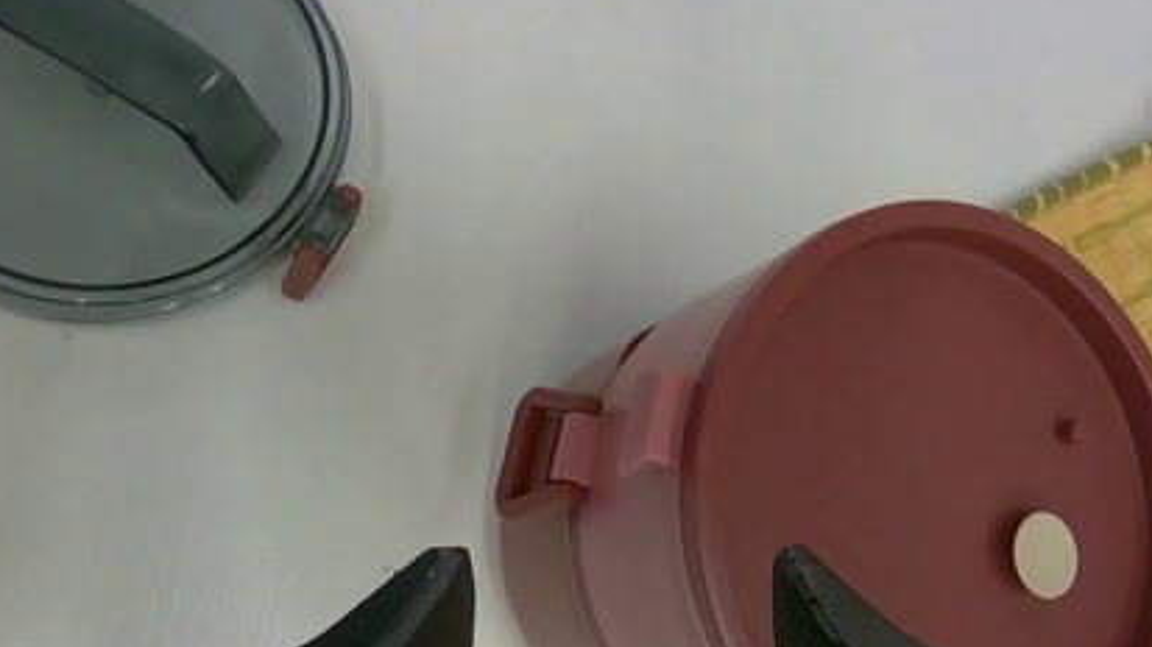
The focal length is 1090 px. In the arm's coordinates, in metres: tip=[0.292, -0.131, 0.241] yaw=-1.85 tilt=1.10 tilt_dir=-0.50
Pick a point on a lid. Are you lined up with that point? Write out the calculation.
Lid: pixel (933, 405)
Where the gripper would land, going straight down: (341, 612)
Gap right in the picture ~ 0.111 m
Gap up in the picture ~ 0.047 m
Picture right, in the arm's axes = (cos(yaw), sin(yaw)) = (cos(-1.85), sin(-1.85)) = (-0.276, -0.961)
Picture up, in the arm's axes = (-sin(yaw), cos(yaw)) = (0.961, -0.276)
Move = gap right * picture right + gap up * picture up = 0.111 * (-0.276, -0.961) + 0.047 * (0.961, -0.276) = (0.015, -0.120) m
Target = tip + move = (0.292, -0.131) + (0.015, -0.120) = (0.307, -0.251) m
Length of the move = sqrt(0.015**2 + (-0.120)**2) = 0.121 m
Lined up (within 0.02 m)? 0.121 >= 0.02, so no
